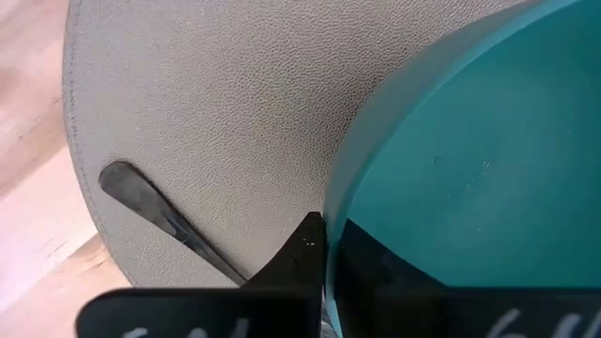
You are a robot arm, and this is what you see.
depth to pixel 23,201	15.8 centimetres
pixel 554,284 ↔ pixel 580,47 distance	10.9 centimetres
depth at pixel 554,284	14.6 centimetres
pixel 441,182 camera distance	14.4 centimetres
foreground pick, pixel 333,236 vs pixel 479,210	pixel 333,236
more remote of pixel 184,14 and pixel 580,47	pixel 184,14
